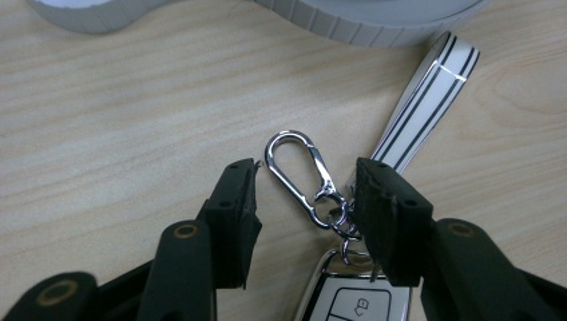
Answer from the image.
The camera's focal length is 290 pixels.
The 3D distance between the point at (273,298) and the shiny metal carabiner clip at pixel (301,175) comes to 2.0 inches.
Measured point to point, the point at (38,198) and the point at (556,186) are 9.0 inches apart.
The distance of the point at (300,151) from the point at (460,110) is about 3.2 inches.
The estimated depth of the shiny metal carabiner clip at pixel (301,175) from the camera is 5.0 inches.
